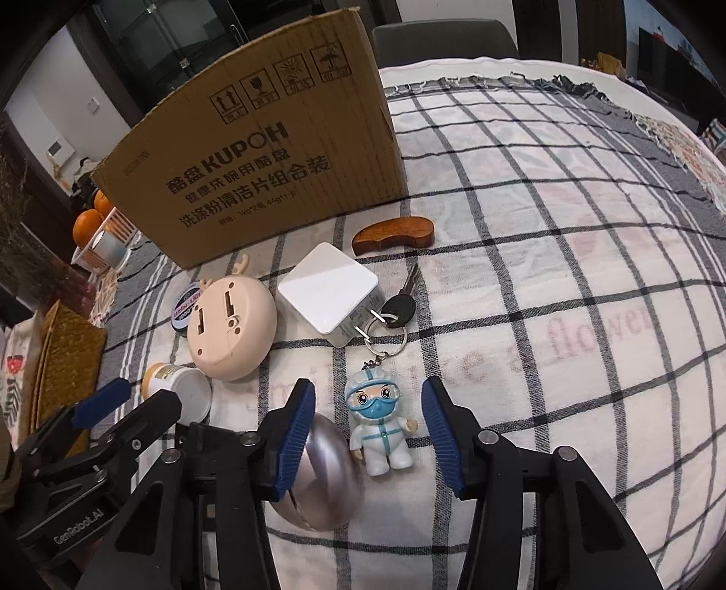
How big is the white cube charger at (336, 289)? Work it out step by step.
Real span ≈ 4.4 cm
Opposite edges: (307, 320), (361, 264)
Span in the image = √((361 − 307)² + (320 − 264)²) = 78 px
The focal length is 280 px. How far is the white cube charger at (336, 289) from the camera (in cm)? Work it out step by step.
Depth = focal length × real span / span in the image = 280 × 4.4 / 78 = 15.8 cm
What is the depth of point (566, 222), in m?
0.159
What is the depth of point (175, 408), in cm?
11.6
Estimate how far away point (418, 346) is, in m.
0.151
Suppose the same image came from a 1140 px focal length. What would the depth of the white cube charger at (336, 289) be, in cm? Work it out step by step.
Depth = focal length × real span / span in the image = 1140 × 4.4 / 78 = 64.3 cm
